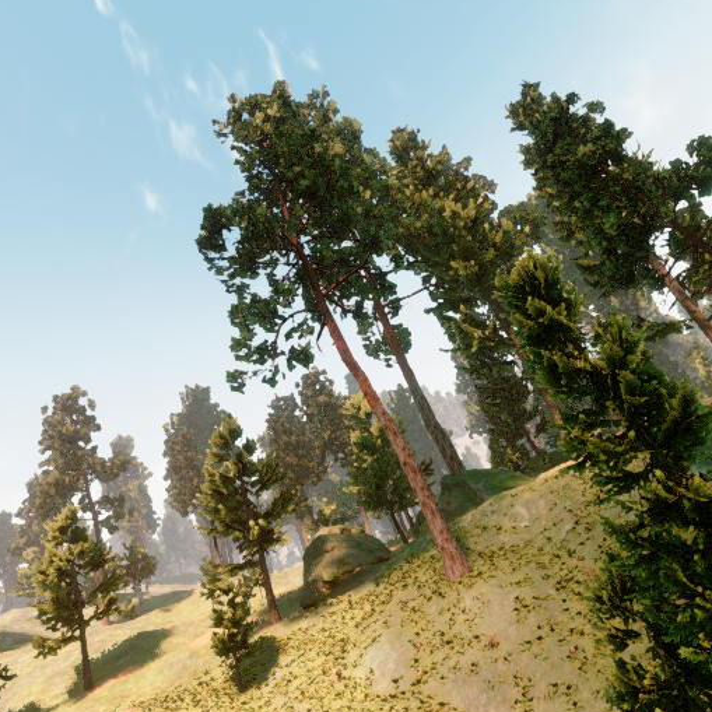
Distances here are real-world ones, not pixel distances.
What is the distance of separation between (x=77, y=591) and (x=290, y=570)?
40773 mm

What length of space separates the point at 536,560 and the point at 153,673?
95.3 ft

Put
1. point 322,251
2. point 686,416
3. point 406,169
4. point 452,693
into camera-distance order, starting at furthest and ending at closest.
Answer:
1. point 406,169
2. point 322,251
3. point 452,693
4. point 686,416

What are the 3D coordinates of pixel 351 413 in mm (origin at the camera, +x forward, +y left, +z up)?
(59615, 543, -7182)

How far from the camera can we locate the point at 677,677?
11421 mm

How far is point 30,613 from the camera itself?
72598 millimetres

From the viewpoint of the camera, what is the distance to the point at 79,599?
38315 mm

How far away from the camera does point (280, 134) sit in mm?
44259

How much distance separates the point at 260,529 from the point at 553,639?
1993 centimetres

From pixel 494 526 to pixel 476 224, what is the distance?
114ft

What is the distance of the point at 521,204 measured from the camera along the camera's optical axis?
201ft

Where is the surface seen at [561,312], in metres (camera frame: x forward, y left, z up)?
(11.43, -5.27, 1.18)

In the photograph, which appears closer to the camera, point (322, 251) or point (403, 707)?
point (403, 707)

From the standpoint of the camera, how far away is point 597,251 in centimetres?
2541

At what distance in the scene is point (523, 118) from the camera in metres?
52.0

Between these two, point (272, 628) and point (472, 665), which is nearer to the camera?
point (472, 665)

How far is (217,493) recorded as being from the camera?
1461 inches

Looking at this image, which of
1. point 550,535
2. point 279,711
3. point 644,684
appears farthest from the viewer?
point 550,535

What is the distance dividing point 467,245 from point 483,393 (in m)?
21.3

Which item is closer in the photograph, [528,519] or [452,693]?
[452,693]

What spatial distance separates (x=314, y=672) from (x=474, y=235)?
46.3m

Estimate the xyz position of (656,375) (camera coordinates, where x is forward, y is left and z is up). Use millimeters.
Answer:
(11838, -7891, -441)

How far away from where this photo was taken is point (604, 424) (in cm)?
1104
